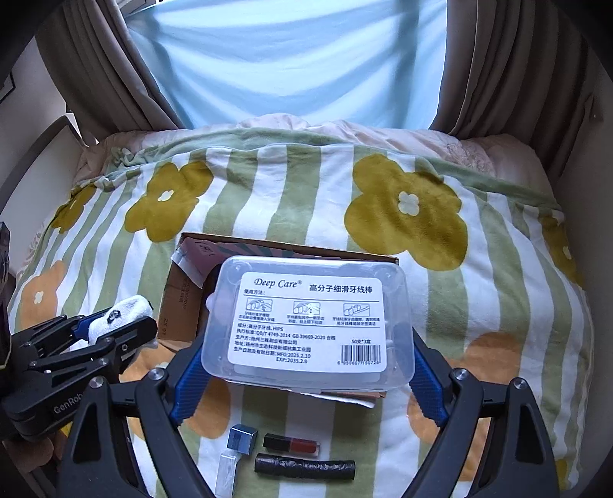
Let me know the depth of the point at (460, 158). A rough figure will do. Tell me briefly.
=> It's 45 centimetres away.
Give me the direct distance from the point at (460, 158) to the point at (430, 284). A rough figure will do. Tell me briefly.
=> Approximately 38 centimetres.
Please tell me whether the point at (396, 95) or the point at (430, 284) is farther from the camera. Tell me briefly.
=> Looks like the point at (396, 95).
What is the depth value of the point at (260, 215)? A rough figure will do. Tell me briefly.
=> The depth is 41 centimetres.
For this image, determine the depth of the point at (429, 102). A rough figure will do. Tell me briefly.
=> 58 centimetres.
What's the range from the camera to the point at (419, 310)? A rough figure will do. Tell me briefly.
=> I'd estimate 31 centimetres.
